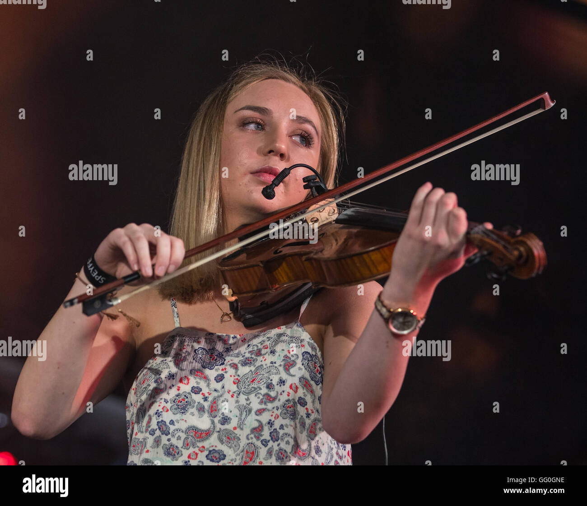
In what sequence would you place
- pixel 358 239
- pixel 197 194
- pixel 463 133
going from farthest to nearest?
pixel 197 194 → pixel 463 133 → pixel 358 239

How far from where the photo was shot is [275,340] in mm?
1339

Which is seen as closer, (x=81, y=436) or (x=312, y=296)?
(x=312, y=296)

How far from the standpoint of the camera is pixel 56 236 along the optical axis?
2080 millimetres

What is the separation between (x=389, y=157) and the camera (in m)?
2.06

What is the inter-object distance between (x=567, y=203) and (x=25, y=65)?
196 cm

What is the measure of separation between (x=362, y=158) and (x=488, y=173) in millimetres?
457

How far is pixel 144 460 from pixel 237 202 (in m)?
0.69

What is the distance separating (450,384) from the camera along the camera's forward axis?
1.90 m

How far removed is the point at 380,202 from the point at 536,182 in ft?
1.73

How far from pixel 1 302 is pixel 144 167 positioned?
71 centimetres

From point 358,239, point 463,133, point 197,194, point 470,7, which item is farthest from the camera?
point 470,7

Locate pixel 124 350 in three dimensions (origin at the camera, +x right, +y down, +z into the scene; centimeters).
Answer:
(-44, 25, 146)

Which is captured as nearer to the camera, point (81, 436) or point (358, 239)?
point (358, 239)

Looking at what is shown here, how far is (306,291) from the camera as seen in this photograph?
4.47ft

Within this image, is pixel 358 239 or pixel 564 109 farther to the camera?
pixel 564 109

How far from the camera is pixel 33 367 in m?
1.18

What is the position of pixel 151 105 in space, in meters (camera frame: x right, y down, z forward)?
(-0.54, -0.56, 2.16)

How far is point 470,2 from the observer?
199 cm

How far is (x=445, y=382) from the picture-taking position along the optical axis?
1908mm

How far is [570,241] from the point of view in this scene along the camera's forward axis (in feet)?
6.02

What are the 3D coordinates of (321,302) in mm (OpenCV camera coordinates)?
(68, 121, 1390)

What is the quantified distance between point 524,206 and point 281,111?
0.90 m
